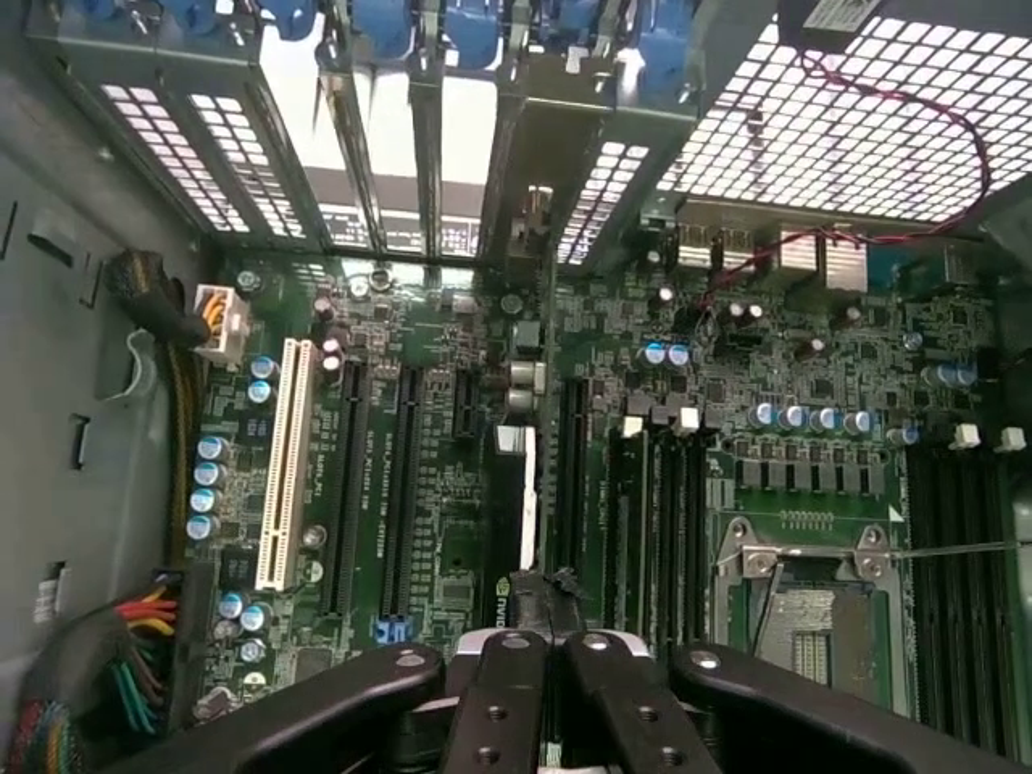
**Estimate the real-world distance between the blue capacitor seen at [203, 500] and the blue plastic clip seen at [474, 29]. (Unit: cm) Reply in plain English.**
Straight-line distance, the blue capacitor seen at [203, 500] to the blue plastic clip seen at [474, 29]: 17 cm.

